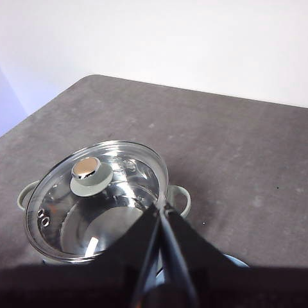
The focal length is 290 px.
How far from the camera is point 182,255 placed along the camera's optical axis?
0.274 ft

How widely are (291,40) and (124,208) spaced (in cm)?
53.2

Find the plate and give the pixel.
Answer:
(233,259)

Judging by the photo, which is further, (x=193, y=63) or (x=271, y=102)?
(x=193, y=63)

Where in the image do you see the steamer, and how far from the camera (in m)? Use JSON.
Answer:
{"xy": [172, 196], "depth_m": 0.461}

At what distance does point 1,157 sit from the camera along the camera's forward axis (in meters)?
0.822

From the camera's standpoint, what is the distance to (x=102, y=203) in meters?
0.593

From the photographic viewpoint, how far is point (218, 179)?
62.2cm

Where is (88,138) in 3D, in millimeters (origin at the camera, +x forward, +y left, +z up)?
(818, 185, 44)

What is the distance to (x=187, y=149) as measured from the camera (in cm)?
70.9

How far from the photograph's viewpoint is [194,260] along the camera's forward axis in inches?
3.18

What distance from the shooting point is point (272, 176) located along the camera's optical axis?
601mm

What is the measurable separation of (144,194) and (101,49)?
0.652 m

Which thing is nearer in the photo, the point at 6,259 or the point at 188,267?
the point at 188,267

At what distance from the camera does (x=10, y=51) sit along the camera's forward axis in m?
1.329

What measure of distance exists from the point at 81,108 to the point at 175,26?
0.386m

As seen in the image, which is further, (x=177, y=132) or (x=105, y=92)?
(x=105, y=92)

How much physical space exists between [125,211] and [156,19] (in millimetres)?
549

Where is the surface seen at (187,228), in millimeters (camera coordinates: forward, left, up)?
(102, -12, -26)
